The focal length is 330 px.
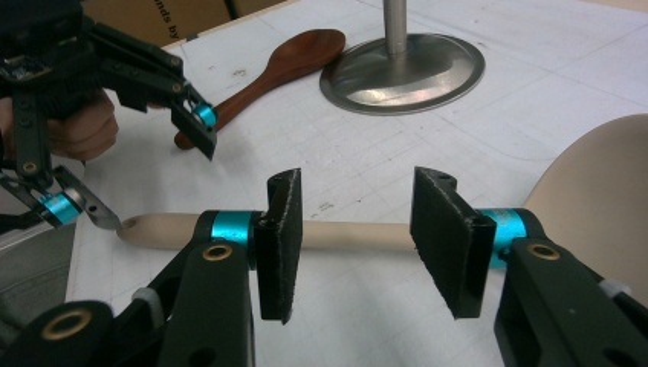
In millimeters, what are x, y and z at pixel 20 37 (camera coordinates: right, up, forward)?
(-159, 76, 174)

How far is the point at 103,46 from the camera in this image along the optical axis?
204 millimetres

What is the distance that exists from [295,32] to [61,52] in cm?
29.1

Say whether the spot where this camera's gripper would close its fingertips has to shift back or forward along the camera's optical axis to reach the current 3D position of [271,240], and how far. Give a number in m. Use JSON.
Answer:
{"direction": "back", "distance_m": 0.042}

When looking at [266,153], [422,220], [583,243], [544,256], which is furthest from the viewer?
[266,153]

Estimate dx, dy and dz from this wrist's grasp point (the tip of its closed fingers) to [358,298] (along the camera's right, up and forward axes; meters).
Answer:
(0.008, -0.050, 0.048)

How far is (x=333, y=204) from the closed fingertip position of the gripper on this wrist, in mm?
95

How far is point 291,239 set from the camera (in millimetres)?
81

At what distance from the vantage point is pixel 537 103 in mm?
236

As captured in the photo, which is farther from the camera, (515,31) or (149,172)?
(515,31)

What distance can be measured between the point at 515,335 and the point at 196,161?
0.832ft

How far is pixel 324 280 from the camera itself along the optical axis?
0.171 meters

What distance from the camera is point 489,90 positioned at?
0.847 feet

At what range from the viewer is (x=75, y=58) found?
192 millimetres

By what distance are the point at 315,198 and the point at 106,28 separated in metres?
0.168

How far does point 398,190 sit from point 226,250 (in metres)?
0.152

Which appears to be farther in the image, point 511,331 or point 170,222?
point 170,222

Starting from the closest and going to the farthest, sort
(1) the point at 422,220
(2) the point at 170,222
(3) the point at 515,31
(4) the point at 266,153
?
1. (1) the point at 422,220
2. (2) the point at 170,222
3. (4) the point at 266,153
4. (3) the point at 515,31

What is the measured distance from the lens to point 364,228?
167 mm

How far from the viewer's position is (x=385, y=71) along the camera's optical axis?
29.6cm

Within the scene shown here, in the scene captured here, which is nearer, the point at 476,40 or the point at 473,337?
the point at 473,337

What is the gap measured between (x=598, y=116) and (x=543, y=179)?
0.309 ft

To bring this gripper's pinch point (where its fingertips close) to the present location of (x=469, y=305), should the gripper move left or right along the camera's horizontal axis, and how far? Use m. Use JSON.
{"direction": "right", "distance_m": 0.025}

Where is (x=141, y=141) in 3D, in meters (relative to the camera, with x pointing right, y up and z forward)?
(-0.173, 0.039, 0.312)

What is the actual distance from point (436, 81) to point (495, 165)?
0.335 feet

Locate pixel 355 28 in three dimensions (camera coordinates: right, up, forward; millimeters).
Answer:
(38, 187, 402)

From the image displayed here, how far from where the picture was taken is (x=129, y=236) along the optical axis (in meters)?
0.206
